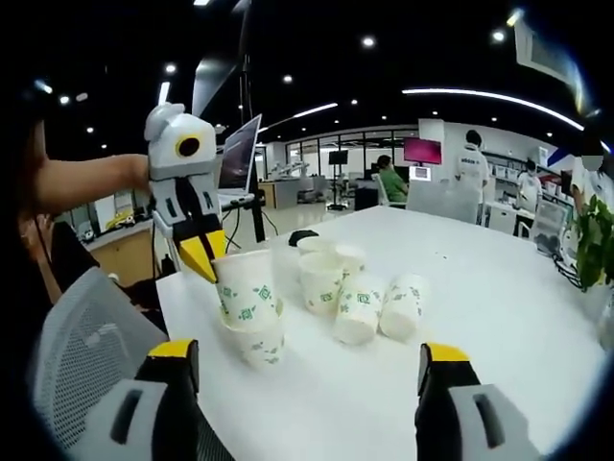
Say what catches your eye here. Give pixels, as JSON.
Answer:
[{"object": "long white table", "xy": [499, 288]}]

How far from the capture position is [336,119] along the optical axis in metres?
4.849

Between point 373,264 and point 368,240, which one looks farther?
point 368,240

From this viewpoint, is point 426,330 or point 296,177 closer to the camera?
point 426,330

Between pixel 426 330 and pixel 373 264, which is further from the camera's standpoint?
pixel 373 264

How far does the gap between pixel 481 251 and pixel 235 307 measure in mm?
719

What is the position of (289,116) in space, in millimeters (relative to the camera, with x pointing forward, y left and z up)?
(4348, 458, 3253)

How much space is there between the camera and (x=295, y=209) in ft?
15.294

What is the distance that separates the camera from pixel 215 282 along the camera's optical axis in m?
0.173

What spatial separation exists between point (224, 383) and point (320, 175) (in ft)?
17.048

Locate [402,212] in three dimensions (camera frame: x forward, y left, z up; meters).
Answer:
(1.016, -0.520, 0.182)

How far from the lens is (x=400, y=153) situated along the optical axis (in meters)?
4.508

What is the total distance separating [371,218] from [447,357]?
874 mm

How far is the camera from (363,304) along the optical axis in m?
0.238

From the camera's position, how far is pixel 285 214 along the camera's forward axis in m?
4.208

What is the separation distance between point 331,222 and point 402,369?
0.692 metres

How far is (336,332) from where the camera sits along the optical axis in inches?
9.77

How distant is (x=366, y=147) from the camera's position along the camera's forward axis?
4.918 meters
